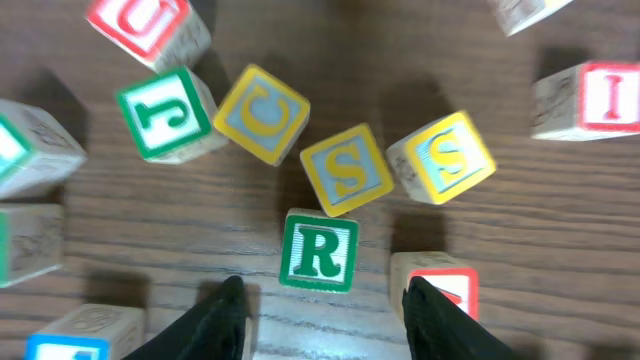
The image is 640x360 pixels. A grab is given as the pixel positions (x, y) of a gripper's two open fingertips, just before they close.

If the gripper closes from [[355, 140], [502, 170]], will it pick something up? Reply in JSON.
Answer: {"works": false, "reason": "blocked"}

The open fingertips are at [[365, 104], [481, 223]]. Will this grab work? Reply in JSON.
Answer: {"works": false, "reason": "blocked"}

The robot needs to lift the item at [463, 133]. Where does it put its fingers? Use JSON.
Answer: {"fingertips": [[407, 105], [453, 213]]}

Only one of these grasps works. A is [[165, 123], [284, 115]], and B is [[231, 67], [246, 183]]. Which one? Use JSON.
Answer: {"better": "B", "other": "too_narrow"}

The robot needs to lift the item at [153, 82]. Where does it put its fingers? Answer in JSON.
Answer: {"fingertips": [[224, 178], [227, 60]]}

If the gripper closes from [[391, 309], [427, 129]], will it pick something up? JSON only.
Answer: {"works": false, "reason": "misses"}

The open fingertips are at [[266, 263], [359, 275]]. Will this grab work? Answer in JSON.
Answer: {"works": true}

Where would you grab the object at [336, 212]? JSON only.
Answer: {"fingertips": [[312, 295], [351, 112]]}

